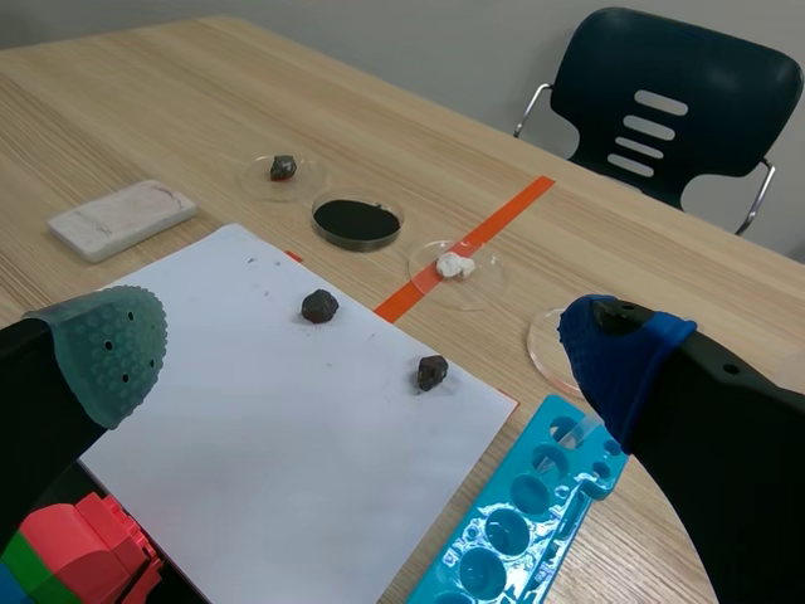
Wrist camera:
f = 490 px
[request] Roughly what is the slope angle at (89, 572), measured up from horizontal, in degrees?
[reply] 61°.
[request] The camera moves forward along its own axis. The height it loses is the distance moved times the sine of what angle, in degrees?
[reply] 45°.
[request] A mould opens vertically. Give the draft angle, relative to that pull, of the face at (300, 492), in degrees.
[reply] 90°.
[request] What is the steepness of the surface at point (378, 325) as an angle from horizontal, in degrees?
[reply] 0°.
